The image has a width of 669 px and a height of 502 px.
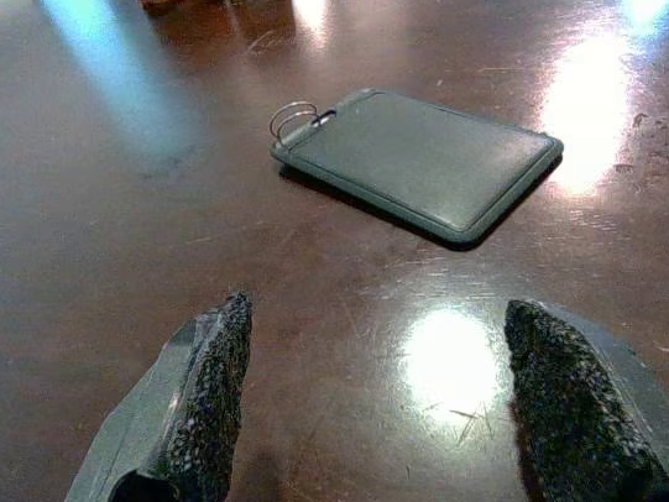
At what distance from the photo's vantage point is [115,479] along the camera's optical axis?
65mm

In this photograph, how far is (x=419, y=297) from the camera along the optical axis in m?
0.14

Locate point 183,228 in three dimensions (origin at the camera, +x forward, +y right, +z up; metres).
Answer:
(0.190, -0.057, 0.009)

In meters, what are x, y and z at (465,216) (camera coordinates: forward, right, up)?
(0.159, 0.041, 0.011)

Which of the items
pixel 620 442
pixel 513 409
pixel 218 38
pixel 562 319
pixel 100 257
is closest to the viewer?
pixel 620 442

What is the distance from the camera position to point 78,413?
0.14m

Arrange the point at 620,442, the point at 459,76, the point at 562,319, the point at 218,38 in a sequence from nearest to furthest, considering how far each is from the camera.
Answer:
the point at 620,442, the point at 562,319, the point at 459,76, the point at 218,38

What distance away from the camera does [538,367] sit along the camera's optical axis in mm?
95

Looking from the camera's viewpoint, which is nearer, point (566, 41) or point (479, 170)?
point (479, 170)

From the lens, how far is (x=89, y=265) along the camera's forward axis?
185mm

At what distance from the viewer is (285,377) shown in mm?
133

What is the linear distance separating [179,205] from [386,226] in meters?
0.09

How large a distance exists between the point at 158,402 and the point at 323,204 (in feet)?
0.39

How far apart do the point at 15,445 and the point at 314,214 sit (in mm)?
112

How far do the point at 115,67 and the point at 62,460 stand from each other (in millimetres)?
295

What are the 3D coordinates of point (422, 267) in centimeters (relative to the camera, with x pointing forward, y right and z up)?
(15.3, 2.6, -0.5)

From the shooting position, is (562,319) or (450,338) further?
(450,338)

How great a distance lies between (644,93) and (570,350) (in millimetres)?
158

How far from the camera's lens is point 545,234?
152 millimetres

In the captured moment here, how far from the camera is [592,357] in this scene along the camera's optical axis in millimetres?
82

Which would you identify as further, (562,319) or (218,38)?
(218,38)

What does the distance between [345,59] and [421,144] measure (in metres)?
0.10

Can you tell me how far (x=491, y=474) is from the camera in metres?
0.11
